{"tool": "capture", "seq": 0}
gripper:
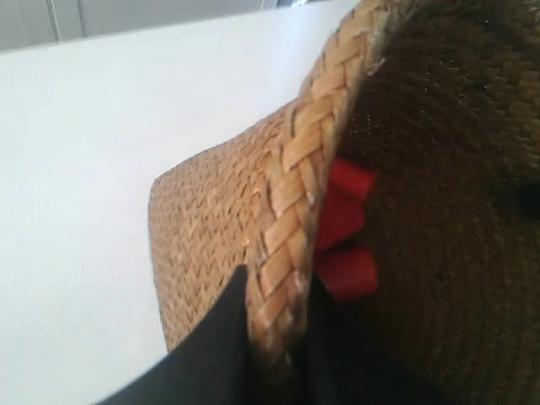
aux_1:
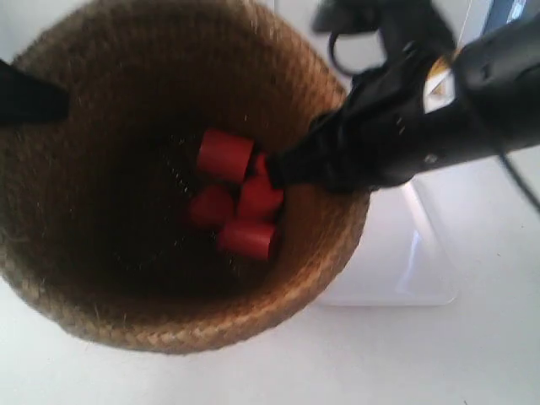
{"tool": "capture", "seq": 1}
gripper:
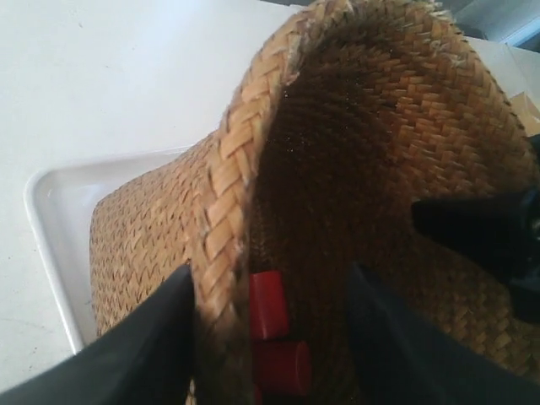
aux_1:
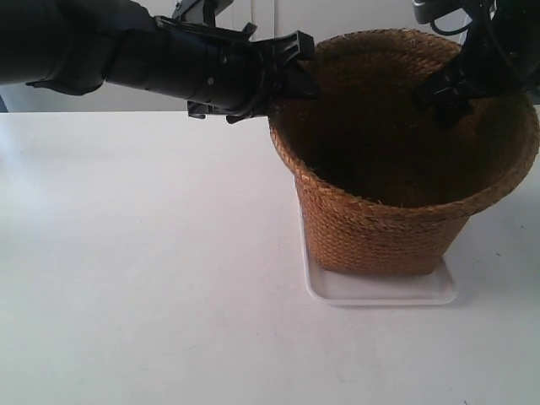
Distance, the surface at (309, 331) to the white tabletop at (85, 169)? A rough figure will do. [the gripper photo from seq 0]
about 47 cm
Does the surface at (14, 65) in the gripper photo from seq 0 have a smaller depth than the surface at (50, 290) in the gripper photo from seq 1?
no
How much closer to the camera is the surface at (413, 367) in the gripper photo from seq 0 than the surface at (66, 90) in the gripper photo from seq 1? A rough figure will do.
20 cm
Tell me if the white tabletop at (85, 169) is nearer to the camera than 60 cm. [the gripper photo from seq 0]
yes
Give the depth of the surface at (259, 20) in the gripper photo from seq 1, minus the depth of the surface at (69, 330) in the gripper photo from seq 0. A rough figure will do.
27 cm
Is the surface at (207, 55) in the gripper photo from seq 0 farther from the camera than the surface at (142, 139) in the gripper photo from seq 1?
yes
